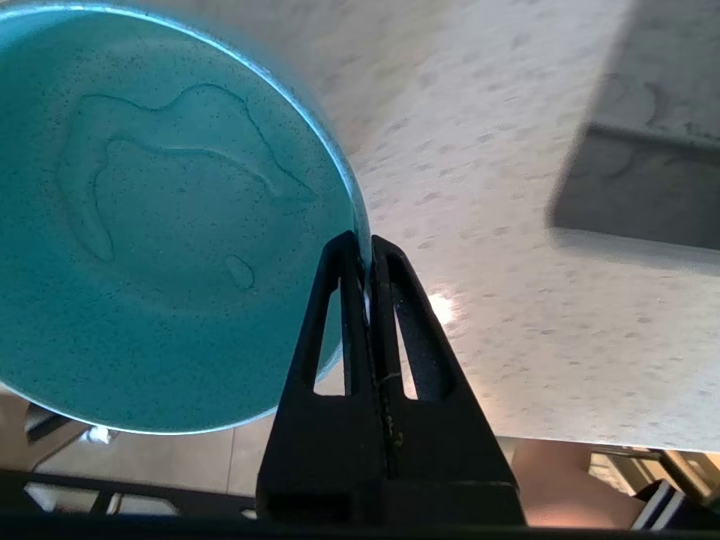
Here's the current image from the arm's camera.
[INFO] 3D dist the spot at (397, 39) to the spot at (586, 407): 0.187 m
[INFO] the teal bowl at (91, 226) distance from lens: 0.171 m
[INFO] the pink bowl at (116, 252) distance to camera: not found
